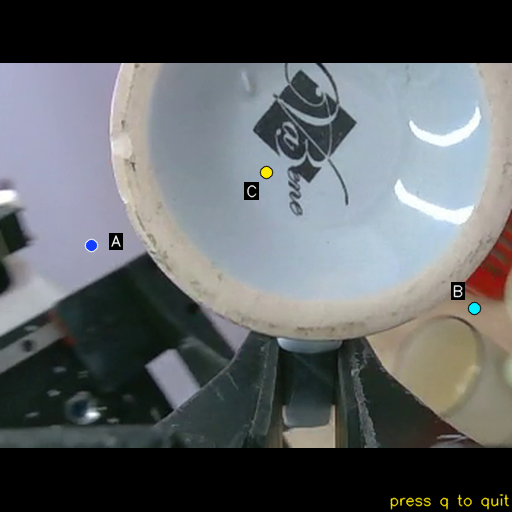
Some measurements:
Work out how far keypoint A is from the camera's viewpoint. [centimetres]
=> 74.7
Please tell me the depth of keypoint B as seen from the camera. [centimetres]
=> 55.6
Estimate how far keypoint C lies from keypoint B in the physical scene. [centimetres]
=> 51.1
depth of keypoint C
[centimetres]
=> 9.8
